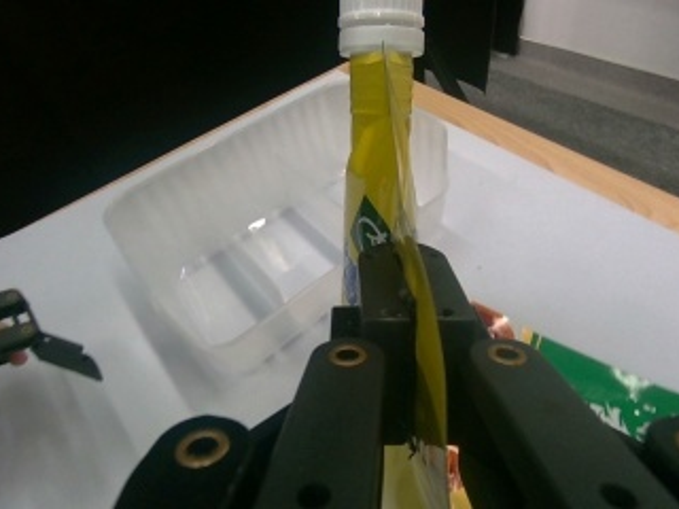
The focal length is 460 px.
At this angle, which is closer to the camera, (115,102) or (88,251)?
(88,251)

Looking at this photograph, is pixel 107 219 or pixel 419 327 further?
pixel 107 219

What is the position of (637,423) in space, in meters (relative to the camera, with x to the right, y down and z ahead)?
(0.173, 0.098, 0.259)

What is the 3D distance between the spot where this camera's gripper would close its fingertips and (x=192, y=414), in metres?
0.258

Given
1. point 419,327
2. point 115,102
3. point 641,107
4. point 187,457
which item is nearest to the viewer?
point 187,457

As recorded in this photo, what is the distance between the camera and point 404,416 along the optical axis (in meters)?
0.080

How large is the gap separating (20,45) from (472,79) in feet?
3.934

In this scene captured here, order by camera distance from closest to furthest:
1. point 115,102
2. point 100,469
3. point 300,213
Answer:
point 100,469, point 300,213, point 115,102

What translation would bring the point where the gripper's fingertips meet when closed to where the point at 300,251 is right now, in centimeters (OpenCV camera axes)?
(-4.7, -0.9, 29.0)

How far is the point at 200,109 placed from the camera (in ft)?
4.513

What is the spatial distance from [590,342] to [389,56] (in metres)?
0.272

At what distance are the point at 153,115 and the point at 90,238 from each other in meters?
0.949

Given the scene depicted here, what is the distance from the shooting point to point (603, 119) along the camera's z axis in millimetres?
1474

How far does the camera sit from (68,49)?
1089 mm

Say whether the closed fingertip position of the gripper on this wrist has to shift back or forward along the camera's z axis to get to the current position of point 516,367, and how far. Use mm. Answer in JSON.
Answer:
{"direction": "back", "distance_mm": 46}

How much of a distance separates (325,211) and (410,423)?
35.6 cm

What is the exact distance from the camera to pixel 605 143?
1.402m

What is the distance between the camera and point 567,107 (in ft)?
5.099

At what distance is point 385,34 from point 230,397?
279mm

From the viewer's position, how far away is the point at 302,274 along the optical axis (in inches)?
15.15

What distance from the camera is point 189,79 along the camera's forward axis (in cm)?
130.4

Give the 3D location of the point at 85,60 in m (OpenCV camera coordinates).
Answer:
(-0.606, -0.465, 1.122)

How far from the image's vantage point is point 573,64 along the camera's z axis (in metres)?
1.665

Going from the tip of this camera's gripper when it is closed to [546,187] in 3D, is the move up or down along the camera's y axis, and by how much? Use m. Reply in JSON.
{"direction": "up", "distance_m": 0.066}

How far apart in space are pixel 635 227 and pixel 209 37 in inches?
48.57

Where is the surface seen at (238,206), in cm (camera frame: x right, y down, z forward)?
(-8.8, -4.2, 40.8)
